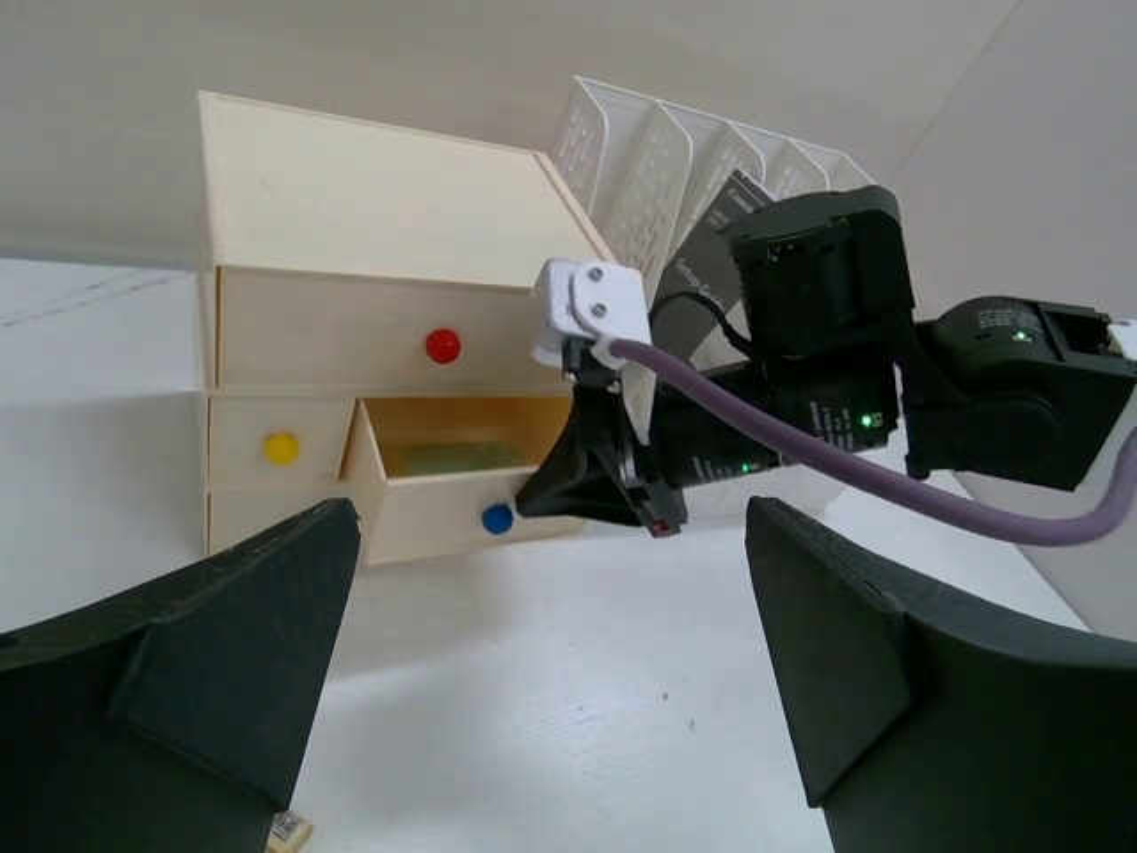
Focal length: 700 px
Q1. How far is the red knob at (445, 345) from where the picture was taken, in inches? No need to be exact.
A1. The red knob at (445, 345) is at a depth of 15 in.

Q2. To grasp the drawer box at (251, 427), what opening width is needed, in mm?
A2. For the drawer box at (251, 427), the width is 72 mm.

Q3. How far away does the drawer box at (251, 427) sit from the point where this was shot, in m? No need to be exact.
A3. The depth of the drawer box at (251, 427) is 0.38 m.

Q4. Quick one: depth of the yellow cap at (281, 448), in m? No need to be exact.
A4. The yellow cap at (281, 448) sits 0.39 m from the camera.

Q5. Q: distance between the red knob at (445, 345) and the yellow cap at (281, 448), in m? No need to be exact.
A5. A straight line from the red knob at (445, 345) to the yellow cap at (281, 448) would be 0.11 m long.

